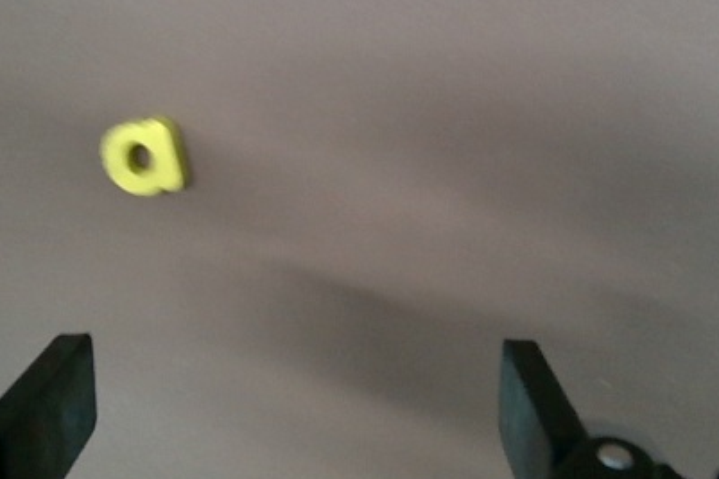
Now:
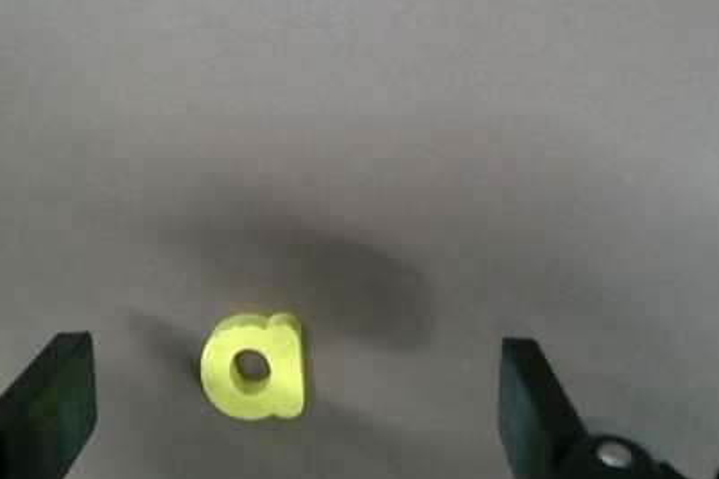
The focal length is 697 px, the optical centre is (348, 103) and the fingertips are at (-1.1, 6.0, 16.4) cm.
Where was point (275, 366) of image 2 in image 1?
[157, 157]
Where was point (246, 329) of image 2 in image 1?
[132, 129]
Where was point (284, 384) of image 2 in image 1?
[166, 170]
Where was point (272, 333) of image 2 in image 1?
[151, 132]
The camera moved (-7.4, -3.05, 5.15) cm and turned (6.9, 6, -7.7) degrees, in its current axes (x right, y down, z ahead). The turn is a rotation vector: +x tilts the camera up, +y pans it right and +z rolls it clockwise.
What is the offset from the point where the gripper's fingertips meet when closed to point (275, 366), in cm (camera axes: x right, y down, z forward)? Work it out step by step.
Match in image 1: (157, 157)
Lens distortion: small
Without the rotation = (157, 157) rotated by (-6.9, -6, 7.7) degrees = (61, 213)
Disparity in x = 61 - 275 = -214 px
Pixels from centre = 61 - 348 = -287 px
Depth = (focal length * move right - pixels from centre * move ahead) / disparity = (697 * (-7.4) - (-287) * 5.15) / (-214) = (-5157.8 - (-1478.05)) / (-214) = -3679.75 / (-214) = 17.2 cm
Right of the camera = (x - centre x) * depth / focal length = (275 - 348) * 17.2 / 697 = -1.8 cm
Down from the camera = (y - centre y) * depth / focal length = (366 - 103) * 17.2 / 697 = 6.5 cm
From the fingertips = (right, down, depth) - fingertips = (-1.8, 6.5, 17.2) - (-1.1, 6.0, 16.4) = (-0.7, 0.5, 0.8) cm
Between the fingers? maybe
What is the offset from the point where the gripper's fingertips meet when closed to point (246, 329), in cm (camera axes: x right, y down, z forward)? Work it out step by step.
Match in image 1: (132, 129)
Lens distortion: small
Without the rotation = (132, 129) rotated by (-6.9, -6, 7.7) degrees = (39, 180)
Disparity in x = 39 - 246 = -207 px
Pixels from centre = 39 - 348 = -309 px
Depth = (focal length * move right - pixels from centre * move ahead) / disparity = (697 * (-7.4) - (-309) * 5.15) / (-207) = (-5157.8 - (-1591.35)) / (-207) = -3566.45 / (-207) = 17.2 cm
Right of the camera = (x - centre x) * depth / focal length = (246 - 348) * 17.2 / 697 = -2.5 cm
Down from the camera = (y - centre y) * depth / focal length = (329 - 103) * 17.2 / 697 = 5.6 cm
From the fingertips = (right, down, depth) - fingertips = (-2.5, 5.6, 17.2) - (-1.1, 6.0, 16.4) = (-1.4, -0.4, 0.8) cm
Between the fingers? maybe
